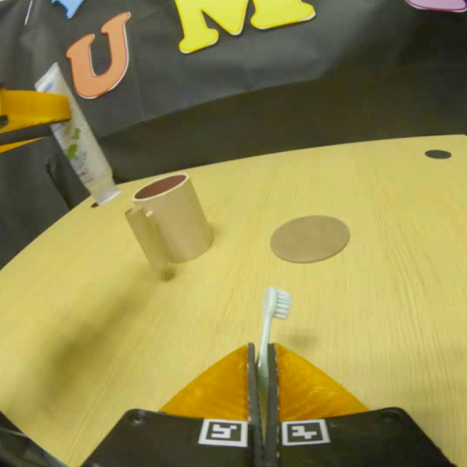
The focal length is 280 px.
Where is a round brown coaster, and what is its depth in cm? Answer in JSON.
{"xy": [312, 236], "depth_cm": 31.2}
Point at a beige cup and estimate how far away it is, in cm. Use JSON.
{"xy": [166, 200], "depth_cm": 27.7}
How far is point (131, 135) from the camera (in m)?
0.736
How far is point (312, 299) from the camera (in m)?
0.229
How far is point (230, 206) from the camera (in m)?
0.438
